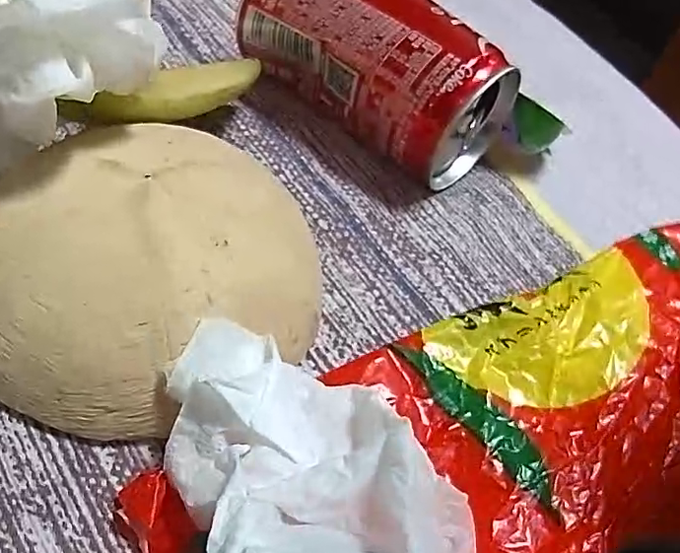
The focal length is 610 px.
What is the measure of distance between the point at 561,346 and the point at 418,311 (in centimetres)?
5.3

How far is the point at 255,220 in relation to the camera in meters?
0.149

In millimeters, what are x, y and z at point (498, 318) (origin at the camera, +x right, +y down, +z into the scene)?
(41, 10, 155)

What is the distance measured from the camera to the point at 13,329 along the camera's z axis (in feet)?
0.403

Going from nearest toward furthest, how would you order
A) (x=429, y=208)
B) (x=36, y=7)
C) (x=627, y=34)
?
(x=36, y=7)
(x=429, y=208)
(x=627, y=34)

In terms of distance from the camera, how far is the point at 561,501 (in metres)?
0.124

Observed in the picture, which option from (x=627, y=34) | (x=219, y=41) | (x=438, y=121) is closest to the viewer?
(x=438, y=121)

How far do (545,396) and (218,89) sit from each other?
5.39 inches

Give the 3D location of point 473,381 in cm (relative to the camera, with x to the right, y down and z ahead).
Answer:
(3.1, 2.3, 13.7)

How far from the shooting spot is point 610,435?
0.457 ft

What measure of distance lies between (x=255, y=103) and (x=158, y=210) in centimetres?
11.3

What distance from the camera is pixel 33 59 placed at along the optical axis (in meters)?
0.119

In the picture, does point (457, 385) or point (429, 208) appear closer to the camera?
point (457, 385)

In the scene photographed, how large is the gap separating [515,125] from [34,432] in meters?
0.205

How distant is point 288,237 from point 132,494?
0.074 m

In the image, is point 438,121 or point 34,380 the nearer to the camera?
point 34,380

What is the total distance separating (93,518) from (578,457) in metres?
0.114

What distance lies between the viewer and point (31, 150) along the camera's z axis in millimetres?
140

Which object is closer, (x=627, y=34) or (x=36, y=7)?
(x=36, y=7)

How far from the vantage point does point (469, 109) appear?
19.8 cm

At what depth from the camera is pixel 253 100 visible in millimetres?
236

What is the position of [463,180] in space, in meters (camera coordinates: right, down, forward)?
(0.051, -0.040, 0.247)

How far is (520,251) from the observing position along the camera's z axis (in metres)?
0.231
